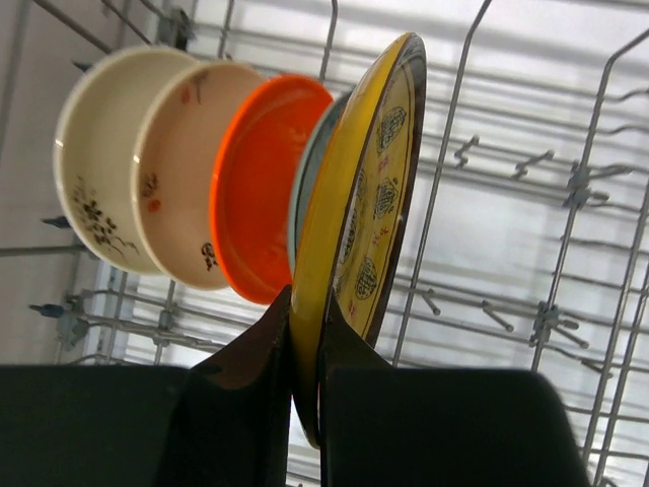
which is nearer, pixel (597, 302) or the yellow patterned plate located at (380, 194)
The yellow patterned plate located at (380, 194)
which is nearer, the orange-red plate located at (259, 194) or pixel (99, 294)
The orange-red plate located at (259, 194)
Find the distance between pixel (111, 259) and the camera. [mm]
247 millimetres
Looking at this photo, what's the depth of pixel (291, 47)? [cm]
34.5 centimetres
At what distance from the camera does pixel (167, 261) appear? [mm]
239 millimetres
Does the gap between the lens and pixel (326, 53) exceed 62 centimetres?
No
